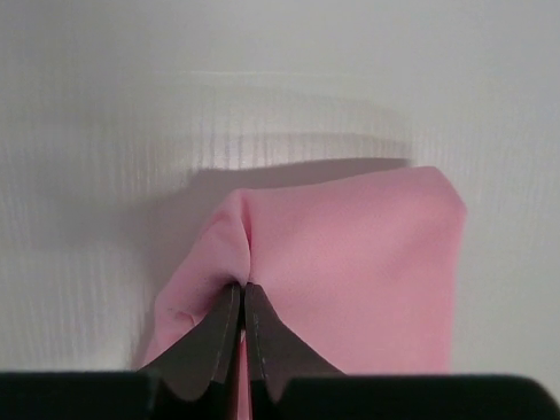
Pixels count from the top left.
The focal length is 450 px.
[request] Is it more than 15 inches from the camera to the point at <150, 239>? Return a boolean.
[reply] false
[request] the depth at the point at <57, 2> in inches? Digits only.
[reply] 6.8
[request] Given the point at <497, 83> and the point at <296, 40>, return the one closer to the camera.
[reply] point at <296, 40>
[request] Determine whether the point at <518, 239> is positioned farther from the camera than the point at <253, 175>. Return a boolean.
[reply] true
